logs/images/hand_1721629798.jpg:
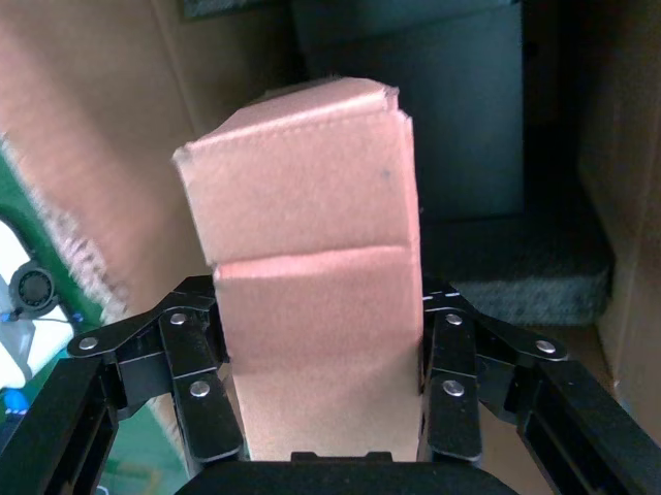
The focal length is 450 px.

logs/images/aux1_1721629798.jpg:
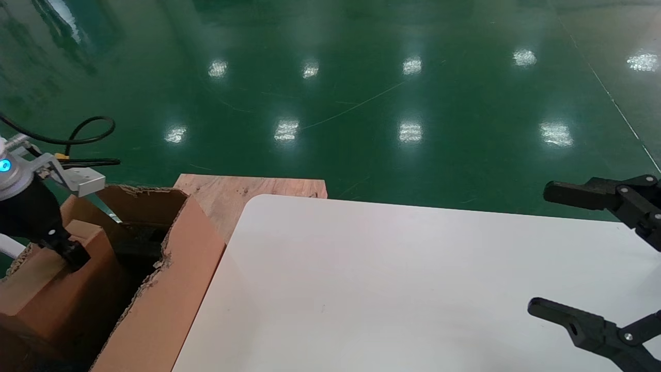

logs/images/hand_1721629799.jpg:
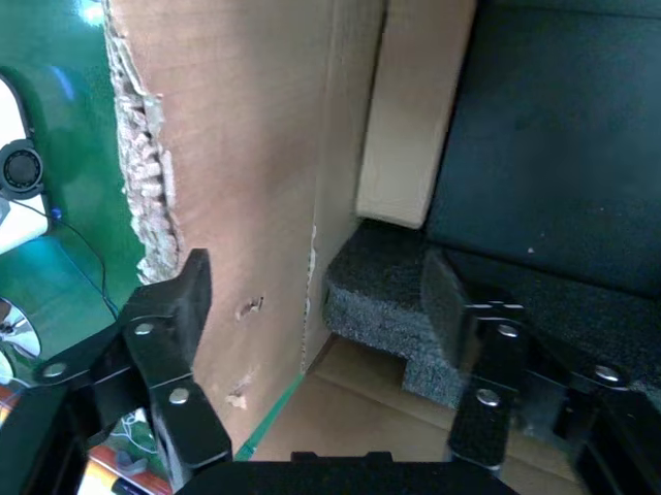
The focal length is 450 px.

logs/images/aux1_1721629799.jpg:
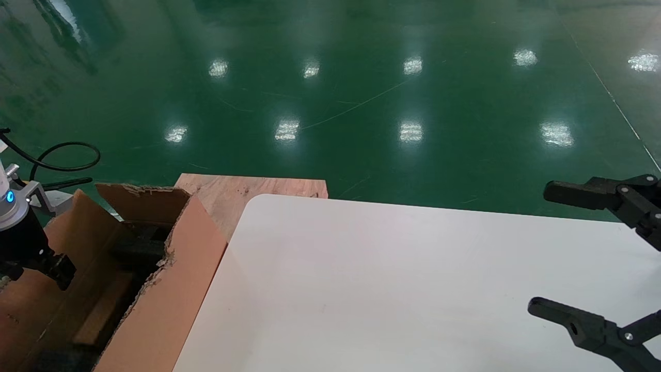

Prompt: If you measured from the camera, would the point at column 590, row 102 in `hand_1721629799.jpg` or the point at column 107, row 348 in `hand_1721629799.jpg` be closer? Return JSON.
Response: {"answer": "point at column 107, row 348 in `hand_1721629799.jpg`"}

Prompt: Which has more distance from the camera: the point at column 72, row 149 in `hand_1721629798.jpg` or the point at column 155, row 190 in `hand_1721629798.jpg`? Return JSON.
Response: {"answer": "point at column 155, row 190 in `hand_1721629798.jpg`"}

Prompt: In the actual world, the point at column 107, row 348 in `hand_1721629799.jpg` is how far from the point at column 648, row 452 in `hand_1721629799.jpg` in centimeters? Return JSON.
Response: {"answer_cm": 11.4}

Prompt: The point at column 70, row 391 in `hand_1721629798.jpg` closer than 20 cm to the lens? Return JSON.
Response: {"answer": true}

